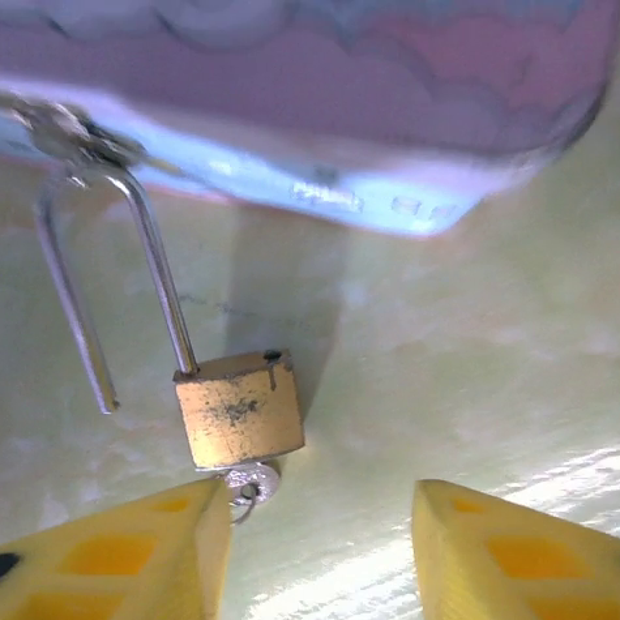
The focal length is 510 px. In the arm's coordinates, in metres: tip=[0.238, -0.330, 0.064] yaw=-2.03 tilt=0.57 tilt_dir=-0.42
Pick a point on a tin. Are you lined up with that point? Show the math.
Tin: at (328, 78)
Where the gripper would land: (324, 430)
Offset right in the image ≈ 0.002 m
Offset up in the image ≈ 0.060 m
Image right, in the arm's axes = (cos(yaw), sin(yaw)) = (cos(-2.03), sin(-2.03)) = (-0.443, -0.896)
Image up, in the arm's axes = (-sin(yaw), cos(yaw)) = (0.896, -0.443)
Move = offset right * image right + offset up * image up = 0.002 * (-0.443, -0.896) + 0.060 * (0.896, -0.443) = (0.053, -0.028) m
Target = tip + move = (0.238, -0.330) + (0.053, -0.028) = (0.291, -0.358) m
Length of the move = sqrt(0.053^2 + (-0.028)^2) = 0.060 m
Lined up (within 0.02 m)? 0.060 >= 0.02, so no
